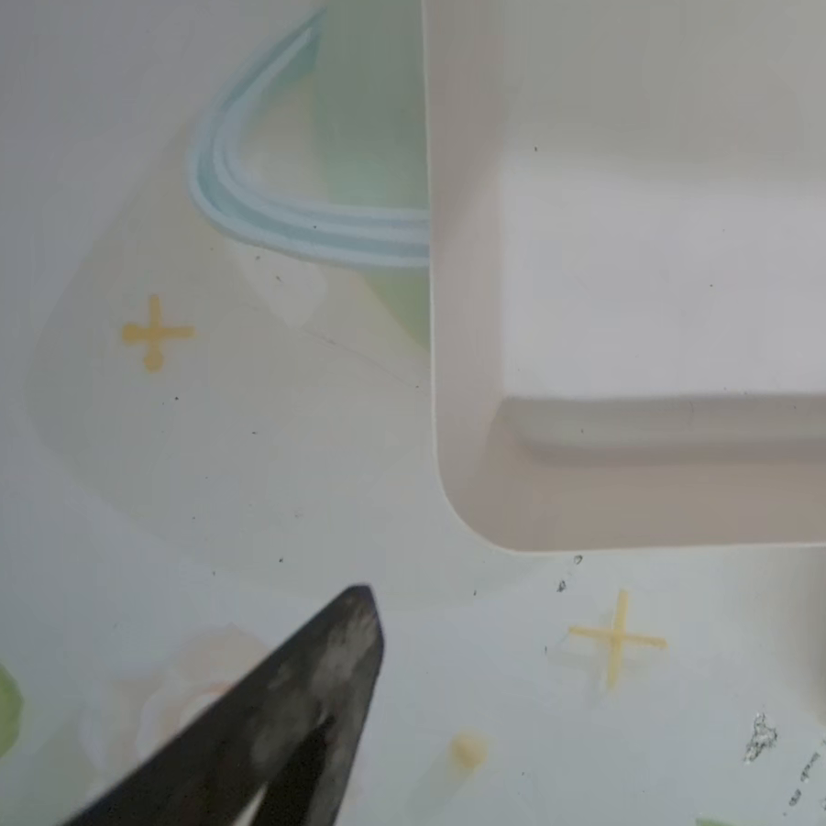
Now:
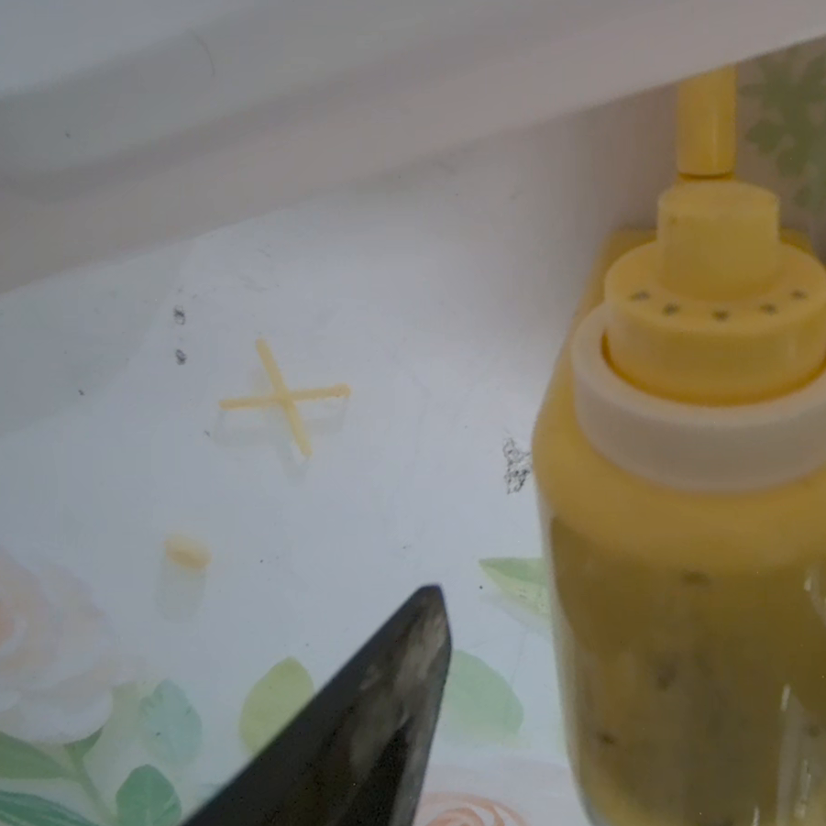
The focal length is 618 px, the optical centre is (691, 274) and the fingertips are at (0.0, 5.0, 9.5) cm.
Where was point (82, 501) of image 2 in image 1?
[412, 681]
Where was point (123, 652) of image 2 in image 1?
out of view
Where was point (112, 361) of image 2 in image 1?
[510, 576]
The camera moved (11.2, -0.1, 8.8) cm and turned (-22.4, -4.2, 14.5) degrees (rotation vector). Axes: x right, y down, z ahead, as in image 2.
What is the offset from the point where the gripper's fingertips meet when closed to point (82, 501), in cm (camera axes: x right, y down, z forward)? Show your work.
Same point in image 1: (412, 681)
Lens distortion: small
With the camera's turn undone = (412, 681) rotated by (22.4, 4.2, -14.5) degrees = (567, 429)
Shift in x = 567 - 82 = 485 px
Pixels from centre = 567 - 691 = -124 px
Depth = (focal length * move right - pixels from centre * move ahead) / shift = (618 * 11.2 - (-124) * 8.8) / 485 = (6921.6 - (-1091.2)) / 485 = 8012.8 / 485 = 16.5 cm
Right of the camera: about -16.3 cm
Down from the camera: about 5.7 cm
Offset = (right, down, depth) - fingertips = (-16.3, 5.7, 16.5) - (0.0, 5.0, 9.5) = (-16.3, 0.7, 7.0) cm
Would closing now pinch that exact spot? no
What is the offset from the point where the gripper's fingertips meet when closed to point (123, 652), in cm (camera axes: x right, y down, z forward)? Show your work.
Same point in image 1: out of view, so can't triangulate
Depth: about 19.1 cm
Right of the camera: about -17.6 cm
Down from the camera: about 11.0 cm
Offset = (right, down, depth) - fingertips = (-17.6, 11.0, 19.1) - (0.0, 5.0, 9.5) = (-17.6, 6.0, 9.6) cm
Would closing now pinch that exact spot? no
